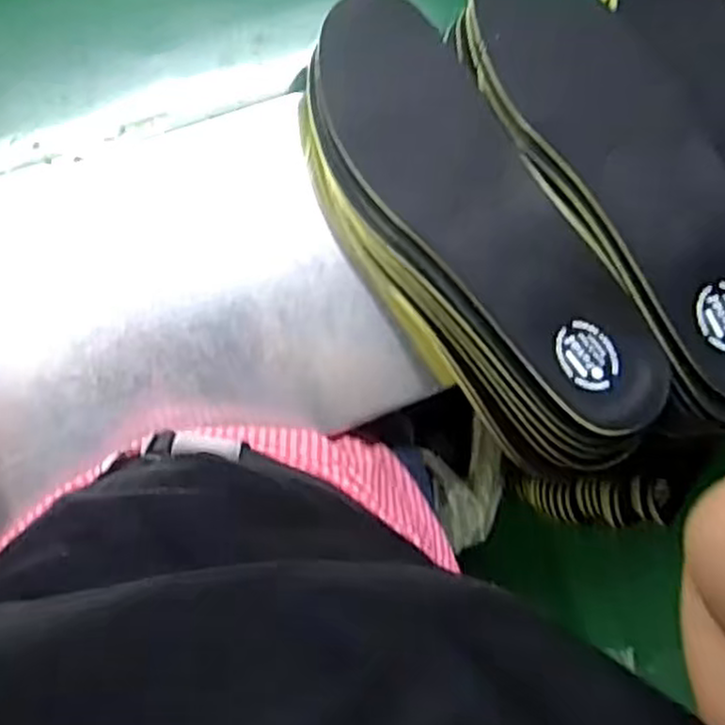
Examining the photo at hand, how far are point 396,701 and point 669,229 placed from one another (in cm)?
36.9

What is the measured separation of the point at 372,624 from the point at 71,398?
1.051ft

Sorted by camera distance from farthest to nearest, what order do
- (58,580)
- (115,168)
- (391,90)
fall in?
(115,168) > (391,90) > (58,580)

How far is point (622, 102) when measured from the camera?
50.1 centimetres

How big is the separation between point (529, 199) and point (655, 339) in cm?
11.2

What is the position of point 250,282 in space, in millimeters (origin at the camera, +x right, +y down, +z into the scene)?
(-80, -58, 508)

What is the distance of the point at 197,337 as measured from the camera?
1.645 ft

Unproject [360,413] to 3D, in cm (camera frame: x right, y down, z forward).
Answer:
(-0.4, 3.1, 53.5)

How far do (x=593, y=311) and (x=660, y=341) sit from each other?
0.04 metres

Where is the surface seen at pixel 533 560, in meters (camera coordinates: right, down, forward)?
(0.255, 0.289, 1.259)

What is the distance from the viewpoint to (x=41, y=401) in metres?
0.48

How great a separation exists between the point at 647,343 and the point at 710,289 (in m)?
0.05

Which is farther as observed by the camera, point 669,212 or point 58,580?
point 669,212

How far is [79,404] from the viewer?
48.9 centimetres

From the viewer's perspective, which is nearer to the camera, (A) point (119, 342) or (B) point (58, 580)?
(B) point (58, 580)

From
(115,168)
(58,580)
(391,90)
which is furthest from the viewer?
(115,168)

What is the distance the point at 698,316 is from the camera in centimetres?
48.1

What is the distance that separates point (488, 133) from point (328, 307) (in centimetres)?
16.1

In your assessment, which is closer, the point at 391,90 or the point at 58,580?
the point at 58,580

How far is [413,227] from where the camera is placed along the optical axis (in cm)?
46.7

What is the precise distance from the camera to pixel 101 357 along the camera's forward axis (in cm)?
49.0

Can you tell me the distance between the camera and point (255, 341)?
51.3 cm

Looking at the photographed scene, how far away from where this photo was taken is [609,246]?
472 millimetres
